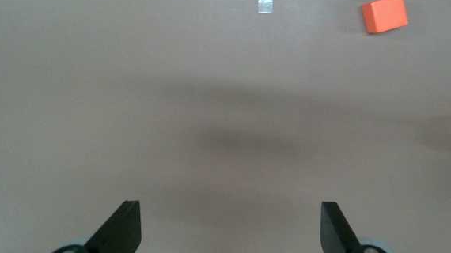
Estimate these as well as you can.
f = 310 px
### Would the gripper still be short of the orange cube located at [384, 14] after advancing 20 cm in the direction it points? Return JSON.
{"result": true}

